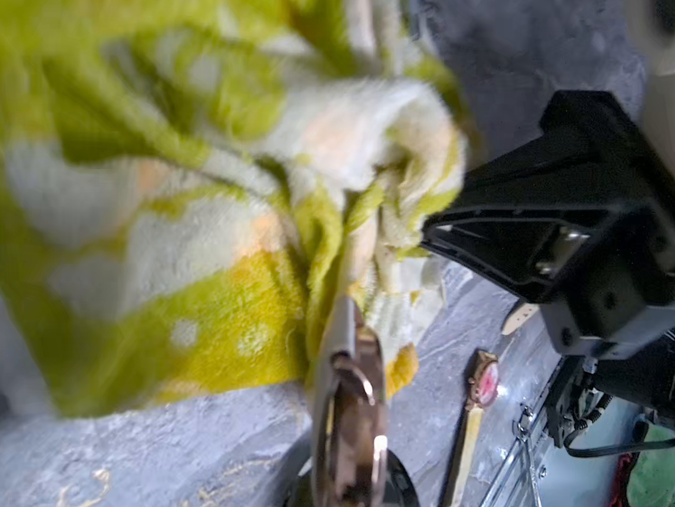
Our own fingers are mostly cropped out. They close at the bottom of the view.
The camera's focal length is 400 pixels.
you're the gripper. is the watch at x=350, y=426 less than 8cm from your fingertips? Yes
